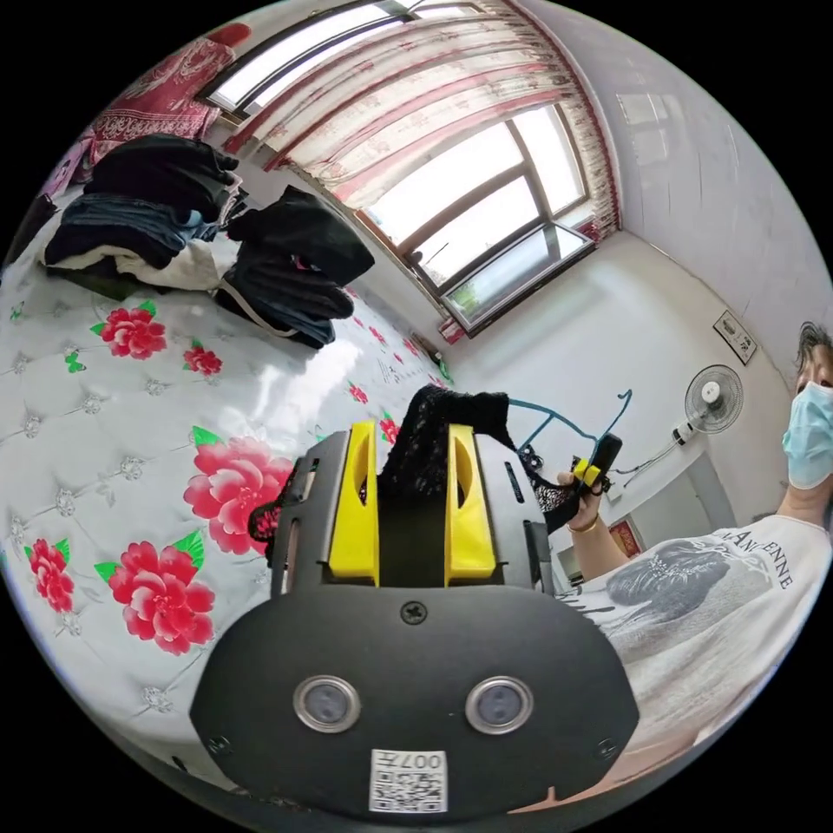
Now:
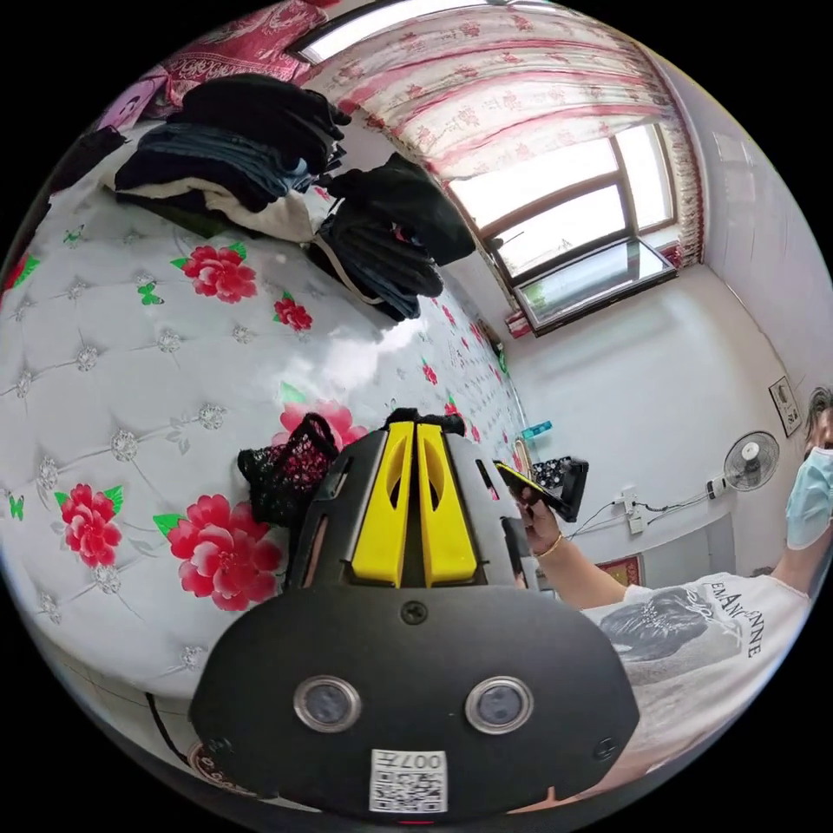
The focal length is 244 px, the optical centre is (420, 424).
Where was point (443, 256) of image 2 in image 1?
[343, 276]
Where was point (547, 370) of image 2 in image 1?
[488, 368]
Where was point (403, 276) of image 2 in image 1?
[310, 303]
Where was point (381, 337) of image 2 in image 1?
[299, 367]
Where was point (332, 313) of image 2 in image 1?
[243, 353]
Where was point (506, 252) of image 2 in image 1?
[432, 265]
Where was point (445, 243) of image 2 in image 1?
[342, 263]
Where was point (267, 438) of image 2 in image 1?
[184, 482]
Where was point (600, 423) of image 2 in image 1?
[552, 406]
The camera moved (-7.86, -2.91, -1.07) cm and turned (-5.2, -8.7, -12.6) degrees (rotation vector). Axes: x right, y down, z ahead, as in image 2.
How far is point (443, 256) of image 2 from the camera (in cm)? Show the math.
Match in image 1: (343, 276)
Lens distortion: too large to triangulate
Depth by eye ≈ 50.0 cm
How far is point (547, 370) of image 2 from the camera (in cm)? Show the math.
Match in image 1: (488, 368)
Lens distortion: too large to triangulate
Depth by eye ≈ 189.4 cm
